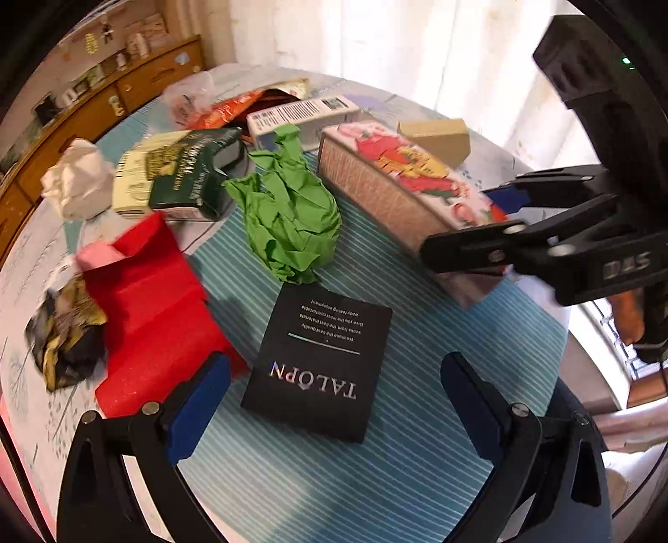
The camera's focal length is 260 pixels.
what's the real distance pixel x=199, y=224 to pixel x=364, y=332
I need it in inches. Tell me briefly. I'd say 5.2 inches.
Is the black TALOPN packet near x=320, y=361 or is pixel x=384, y=100 the farther one from the camera? Tell me briefly. Pixel x=384, y=100.
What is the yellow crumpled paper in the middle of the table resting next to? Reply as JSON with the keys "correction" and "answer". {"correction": "The crumpled paper in the middle is green, not yellow.", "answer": "It is next to a flat black item with white lettering."}
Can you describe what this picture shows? Black robot grippers reach over a table with a blue striped mat, where crumpled paper, boxes and packets are scattered.
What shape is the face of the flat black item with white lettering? Rectangular
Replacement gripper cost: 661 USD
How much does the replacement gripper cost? 661 USD
What distance is there between pixel x=183, y=234 and the black TALOPN packet near x=320, y=361? I need it in inches. Tell me briefly. Estimated: 5.1 inches.
